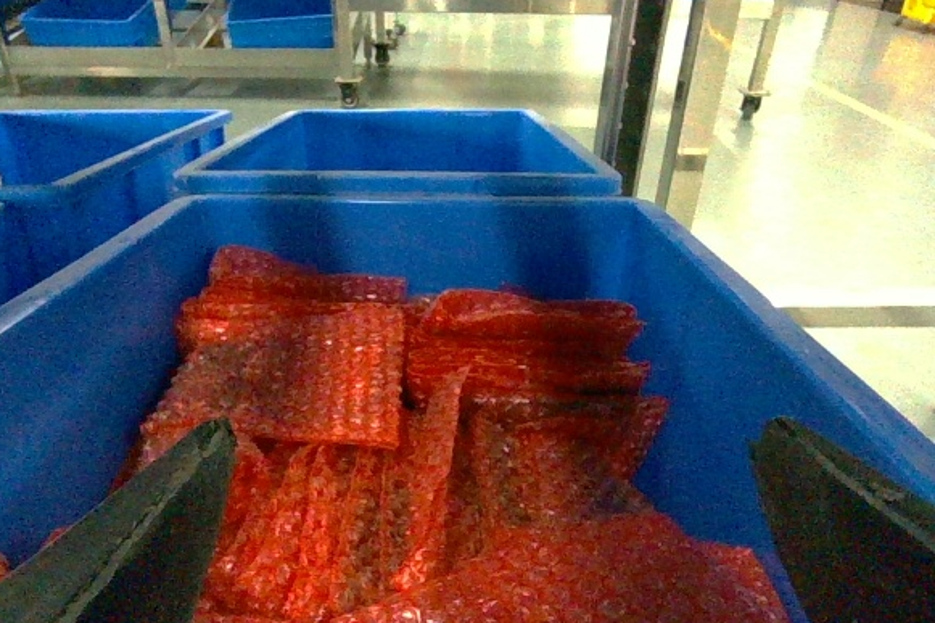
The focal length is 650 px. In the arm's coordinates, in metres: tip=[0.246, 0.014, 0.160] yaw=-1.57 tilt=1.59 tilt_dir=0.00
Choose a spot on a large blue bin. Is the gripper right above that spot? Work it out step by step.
Large blue bin: pixel (24, 409)
Where the gripper would land: below the picture
Error right in the picture ≈ -0.185 m
Error up in the picture ≈ 0.135 m
Picture right, in the arm's axes = (cos(yaw), sin(yaw)) = (cos(-1.57), sin(-1.57)) = (0.001, -1.000)
Picture up, in the arm's axes = (-sin(yaw), cos(yaw)) = (1.000, 0.001)
Move = error right · picture right + error up · picture up = -0.185 · (0.001, -1.000) + 0.135 · (1.000, 0.001) = (0.135, 0.185) m
New position = tip + move = (0.246, 0.014) + (0.135, 0.185) = (0.381, 0.199) m
Length of the move = √(0.135² + 0.185²) = 0.229 m
Lined up (within 0.02 m)? 0.229 ≥ 0.02, so no
